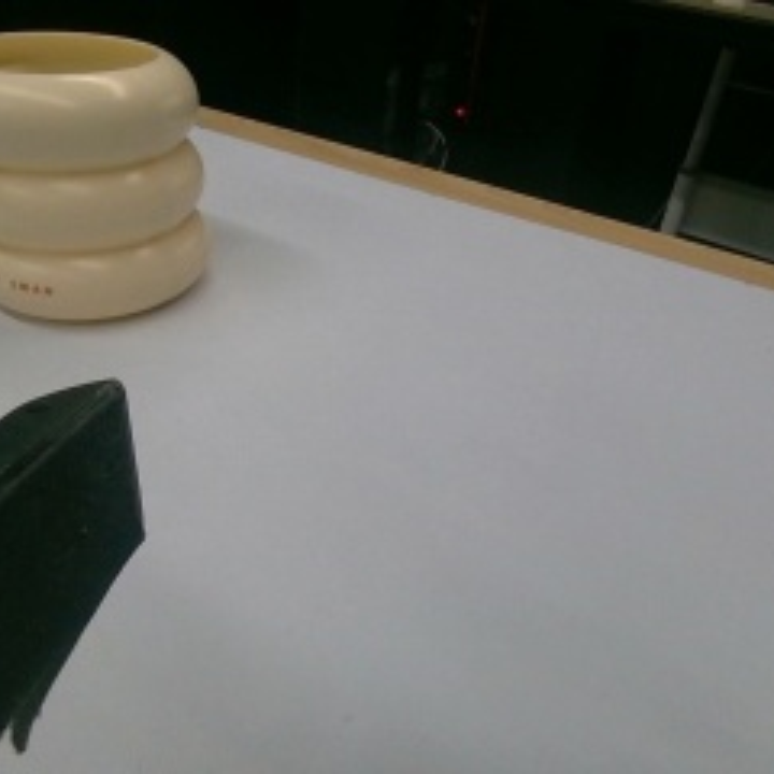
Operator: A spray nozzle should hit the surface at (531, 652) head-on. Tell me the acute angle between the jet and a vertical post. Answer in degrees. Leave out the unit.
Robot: 0
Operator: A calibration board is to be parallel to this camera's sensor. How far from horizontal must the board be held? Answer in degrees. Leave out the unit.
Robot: 54
